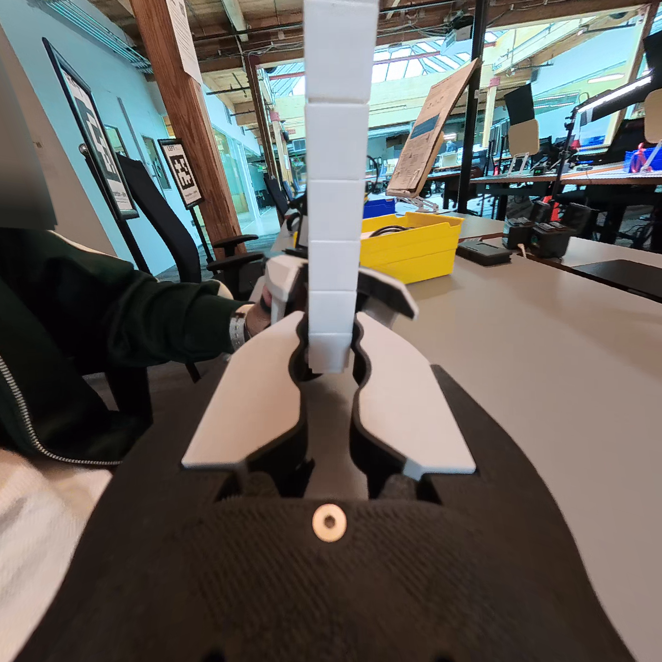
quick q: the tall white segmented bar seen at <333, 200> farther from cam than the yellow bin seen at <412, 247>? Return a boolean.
False
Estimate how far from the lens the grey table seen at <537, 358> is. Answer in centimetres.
About 29.7 centimetres.
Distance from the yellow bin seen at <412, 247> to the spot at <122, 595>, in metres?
About 0.516 metres.
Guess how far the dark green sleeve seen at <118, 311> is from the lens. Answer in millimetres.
About 344 millimetres.
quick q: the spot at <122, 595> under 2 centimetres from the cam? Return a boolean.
False
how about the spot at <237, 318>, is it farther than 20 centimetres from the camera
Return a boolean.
True
